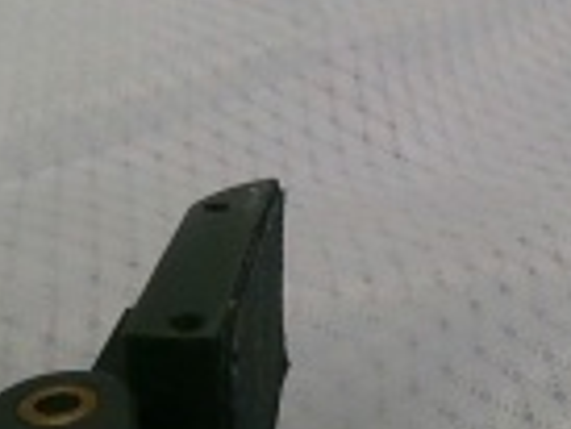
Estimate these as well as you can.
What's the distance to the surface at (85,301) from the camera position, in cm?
17

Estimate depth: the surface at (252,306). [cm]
9

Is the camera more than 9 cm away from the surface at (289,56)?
yes

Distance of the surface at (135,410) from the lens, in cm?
7

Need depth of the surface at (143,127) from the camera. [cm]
19

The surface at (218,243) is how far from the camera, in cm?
9

